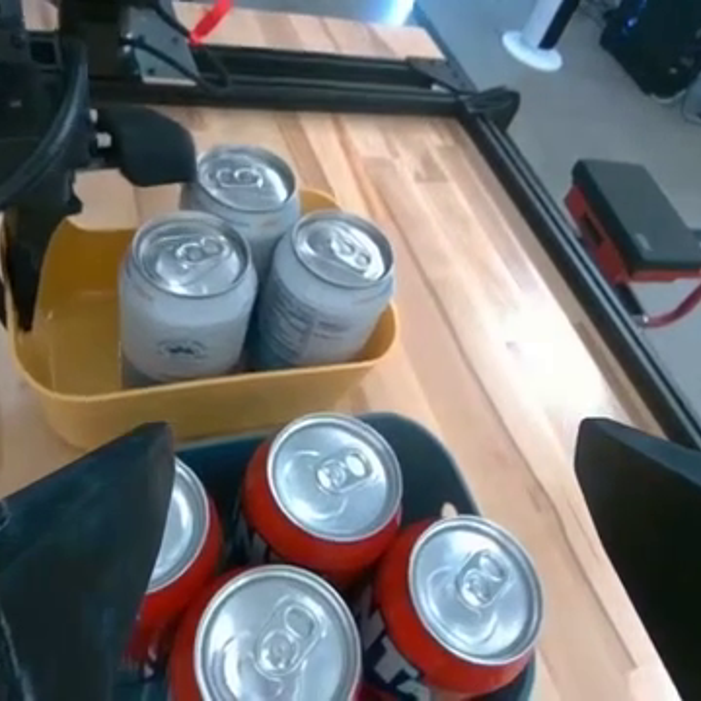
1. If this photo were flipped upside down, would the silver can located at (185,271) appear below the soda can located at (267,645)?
yes
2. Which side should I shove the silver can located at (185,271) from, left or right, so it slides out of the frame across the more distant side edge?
left
